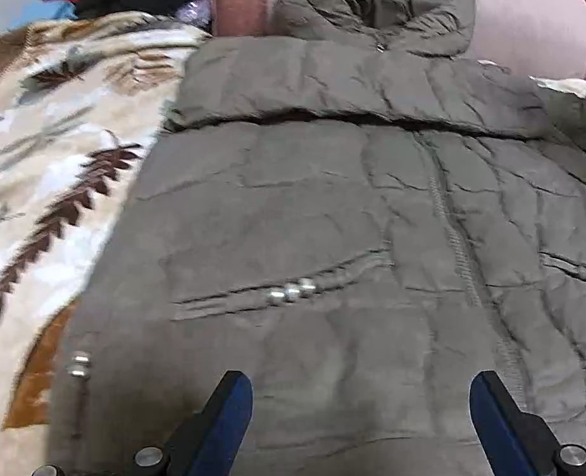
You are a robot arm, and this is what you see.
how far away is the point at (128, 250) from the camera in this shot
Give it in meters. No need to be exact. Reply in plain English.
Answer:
The distance between the lens and the point at (128, 250) is 0.25 m.
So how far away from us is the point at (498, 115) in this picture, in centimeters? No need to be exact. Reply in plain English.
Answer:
The point at (498, 115) appears at a camera distance of 37 cm.
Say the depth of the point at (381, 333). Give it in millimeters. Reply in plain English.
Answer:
The point at (381, 333) has a depth from the camera of 200 mm.
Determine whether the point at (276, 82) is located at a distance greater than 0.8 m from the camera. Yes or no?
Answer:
No
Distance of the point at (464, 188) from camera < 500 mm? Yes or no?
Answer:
Yes
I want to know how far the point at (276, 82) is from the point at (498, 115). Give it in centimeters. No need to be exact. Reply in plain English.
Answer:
The direct distance between the point at (276, 82) and the point at (498, 115) works out to 24 cm.
